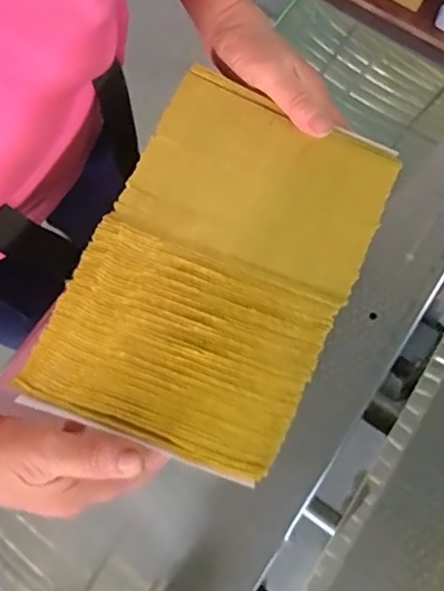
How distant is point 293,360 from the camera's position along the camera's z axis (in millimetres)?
362

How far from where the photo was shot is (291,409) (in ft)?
1.178

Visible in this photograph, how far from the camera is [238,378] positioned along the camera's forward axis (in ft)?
1.181

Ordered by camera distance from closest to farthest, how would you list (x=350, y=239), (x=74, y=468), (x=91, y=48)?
(x=91, y=48) → (x=74, y=468) → (x=350, y=239)

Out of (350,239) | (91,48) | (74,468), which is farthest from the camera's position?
(350,239)

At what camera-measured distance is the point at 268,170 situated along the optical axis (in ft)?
1.251

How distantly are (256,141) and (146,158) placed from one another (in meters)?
0.075

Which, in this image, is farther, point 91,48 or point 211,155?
point 211,155

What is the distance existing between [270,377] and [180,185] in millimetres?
135

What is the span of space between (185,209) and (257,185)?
0.167 ft

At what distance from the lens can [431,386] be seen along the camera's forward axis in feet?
1.685

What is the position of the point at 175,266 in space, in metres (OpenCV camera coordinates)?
(-0.029, -0.019, 0.366)

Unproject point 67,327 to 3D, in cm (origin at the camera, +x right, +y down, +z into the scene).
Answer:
(-9.5, 1.8, 36.3)

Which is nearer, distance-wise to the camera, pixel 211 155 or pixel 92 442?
pixel 92 442

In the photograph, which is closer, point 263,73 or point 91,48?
point 91,48

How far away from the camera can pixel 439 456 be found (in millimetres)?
1085

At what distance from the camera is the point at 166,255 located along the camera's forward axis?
367mm

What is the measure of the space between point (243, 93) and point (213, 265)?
4.86 inches

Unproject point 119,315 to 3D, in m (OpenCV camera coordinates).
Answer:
(-0.063, 0.011, 0.364)

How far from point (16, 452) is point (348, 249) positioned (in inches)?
9.09

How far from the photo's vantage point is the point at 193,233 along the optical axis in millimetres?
372

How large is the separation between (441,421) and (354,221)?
2.808ft

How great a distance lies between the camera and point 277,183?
1.246 feet
